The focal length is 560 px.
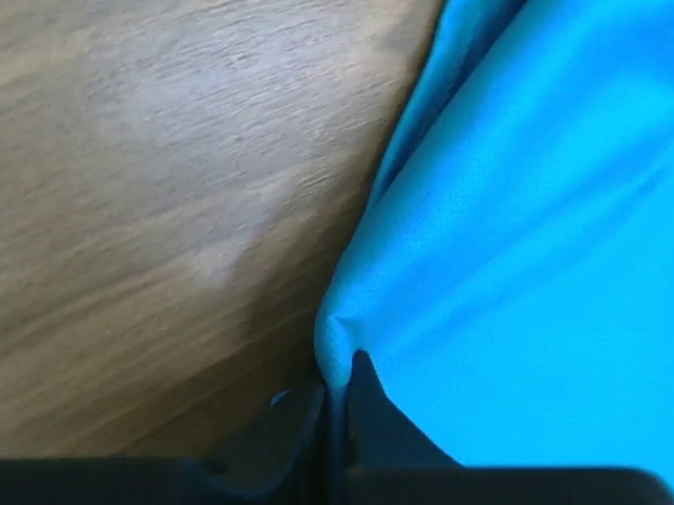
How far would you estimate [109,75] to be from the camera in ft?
0.377

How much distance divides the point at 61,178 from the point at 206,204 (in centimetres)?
3.0

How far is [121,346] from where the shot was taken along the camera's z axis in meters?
0.124

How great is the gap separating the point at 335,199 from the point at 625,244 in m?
0.118

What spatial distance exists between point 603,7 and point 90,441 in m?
0.173

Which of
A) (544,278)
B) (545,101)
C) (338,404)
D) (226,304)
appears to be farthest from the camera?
(544,278)

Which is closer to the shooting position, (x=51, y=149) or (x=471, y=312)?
(x=51, y=149)

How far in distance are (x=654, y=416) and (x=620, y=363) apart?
39 mm

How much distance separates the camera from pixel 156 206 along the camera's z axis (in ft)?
0.405

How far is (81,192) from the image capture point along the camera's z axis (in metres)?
0.115

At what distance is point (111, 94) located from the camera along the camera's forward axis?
0.379ft

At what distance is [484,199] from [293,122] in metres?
0.056

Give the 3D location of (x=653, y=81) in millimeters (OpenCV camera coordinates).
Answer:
(106, -57, 184)

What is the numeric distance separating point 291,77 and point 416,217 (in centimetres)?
4.5

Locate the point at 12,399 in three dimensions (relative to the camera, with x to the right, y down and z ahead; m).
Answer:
(-0.067, 0.030, 0.114)

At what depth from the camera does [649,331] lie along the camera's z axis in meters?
0.209

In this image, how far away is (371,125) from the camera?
14.7cm

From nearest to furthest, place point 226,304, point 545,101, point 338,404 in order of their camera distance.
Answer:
1. point 338,404
2. point 226,304
3. point 545,101

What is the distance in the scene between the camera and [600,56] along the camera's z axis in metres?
0.164

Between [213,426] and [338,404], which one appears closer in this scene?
[338,404]

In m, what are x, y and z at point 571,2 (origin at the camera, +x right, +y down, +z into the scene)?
(0.063, -0.068, 0.151)

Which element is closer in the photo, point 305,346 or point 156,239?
point 156,239

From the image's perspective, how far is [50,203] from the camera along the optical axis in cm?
11.3
